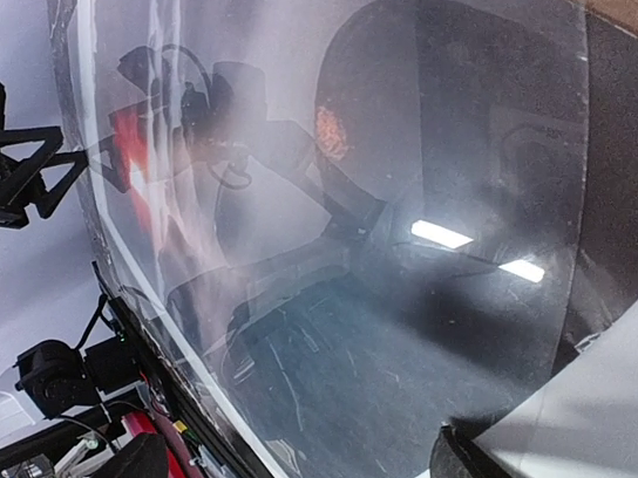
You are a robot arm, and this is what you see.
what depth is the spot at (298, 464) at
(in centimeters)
17.9
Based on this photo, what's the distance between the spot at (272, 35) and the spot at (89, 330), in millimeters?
473
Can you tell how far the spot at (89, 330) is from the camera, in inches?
17.4
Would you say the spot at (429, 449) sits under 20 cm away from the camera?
yes
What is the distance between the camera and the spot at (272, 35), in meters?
0.096
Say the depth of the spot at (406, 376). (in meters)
0.100
